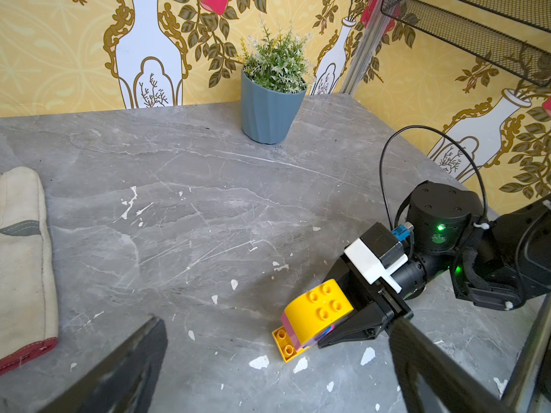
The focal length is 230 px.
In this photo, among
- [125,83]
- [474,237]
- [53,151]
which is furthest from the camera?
[125,83]

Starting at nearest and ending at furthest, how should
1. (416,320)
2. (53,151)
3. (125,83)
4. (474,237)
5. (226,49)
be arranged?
(474,237), (416,320), (53,151), (125,83), (226,49)

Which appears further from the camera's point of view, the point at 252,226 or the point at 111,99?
the point at 111,99

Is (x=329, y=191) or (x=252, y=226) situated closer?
(x=252, y=226)

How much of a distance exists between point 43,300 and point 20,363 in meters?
0.050

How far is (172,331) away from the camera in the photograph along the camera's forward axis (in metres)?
0.260

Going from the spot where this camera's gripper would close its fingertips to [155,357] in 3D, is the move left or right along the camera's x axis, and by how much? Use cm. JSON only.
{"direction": "left", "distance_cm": 4.9}

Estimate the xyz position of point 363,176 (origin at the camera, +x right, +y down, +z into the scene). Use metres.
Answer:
(0.206, -0.067, 0.541)

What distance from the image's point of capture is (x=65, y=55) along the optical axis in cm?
38.9

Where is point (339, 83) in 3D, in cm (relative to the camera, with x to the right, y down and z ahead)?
(23.5, -42.8, 84.6)

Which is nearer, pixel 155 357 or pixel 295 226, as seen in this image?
pixel 155 357

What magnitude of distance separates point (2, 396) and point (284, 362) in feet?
0.830

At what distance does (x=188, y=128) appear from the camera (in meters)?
0.492

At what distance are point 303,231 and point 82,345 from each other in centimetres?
30.4

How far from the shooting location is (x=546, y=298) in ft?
1.432

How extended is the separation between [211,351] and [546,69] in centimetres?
81.8

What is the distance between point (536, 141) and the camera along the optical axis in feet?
1.797

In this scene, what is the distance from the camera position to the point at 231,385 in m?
0.245

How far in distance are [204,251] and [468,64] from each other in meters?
0.784

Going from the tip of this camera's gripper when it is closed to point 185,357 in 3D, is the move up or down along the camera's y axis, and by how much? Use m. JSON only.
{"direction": "down", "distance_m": 0.102}

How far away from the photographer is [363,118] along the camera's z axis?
741mm

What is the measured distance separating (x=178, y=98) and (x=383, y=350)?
2.007ft

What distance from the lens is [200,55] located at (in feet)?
1.688

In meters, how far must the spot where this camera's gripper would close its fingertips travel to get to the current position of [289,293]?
0.234

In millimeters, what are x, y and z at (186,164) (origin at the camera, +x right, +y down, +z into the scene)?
(-164, -74, 423)

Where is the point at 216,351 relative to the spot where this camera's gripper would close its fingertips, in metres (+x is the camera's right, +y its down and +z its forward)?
(-0.065, 0.102, 0.163)

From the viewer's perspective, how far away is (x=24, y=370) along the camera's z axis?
0.214 metres
